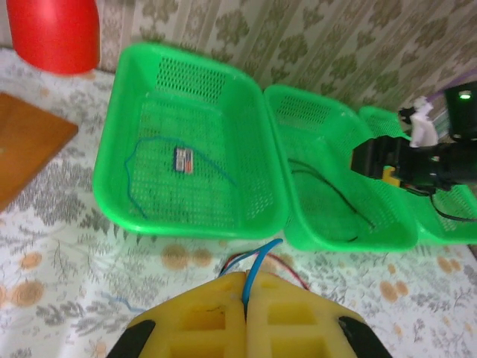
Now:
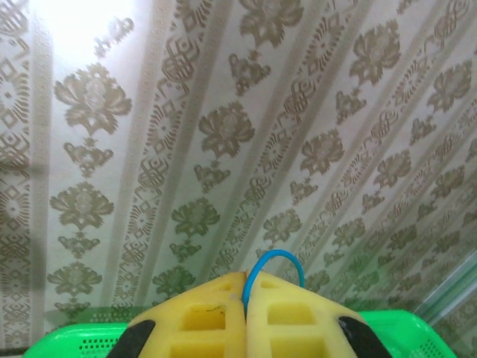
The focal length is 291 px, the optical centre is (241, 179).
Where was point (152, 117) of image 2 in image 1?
out of view
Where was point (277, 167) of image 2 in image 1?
out of view
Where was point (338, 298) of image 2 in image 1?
[358, 95]
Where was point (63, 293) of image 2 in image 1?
[147, 16]
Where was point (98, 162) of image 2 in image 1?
out of view
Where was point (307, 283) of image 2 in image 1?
[337, 66]
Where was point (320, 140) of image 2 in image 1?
out of view
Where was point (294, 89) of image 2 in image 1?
out of view
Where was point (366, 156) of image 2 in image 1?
out of view
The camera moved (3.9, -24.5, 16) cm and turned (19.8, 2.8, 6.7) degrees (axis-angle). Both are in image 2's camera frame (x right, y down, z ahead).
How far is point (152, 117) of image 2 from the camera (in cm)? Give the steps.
Match in image 1: out of view, so can't triangulate
Depth ~ 30.8 cm
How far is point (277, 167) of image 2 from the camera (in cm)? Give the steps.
Match in image 1: out of view, so can't triangulate
Depth ~ 39.0 cm
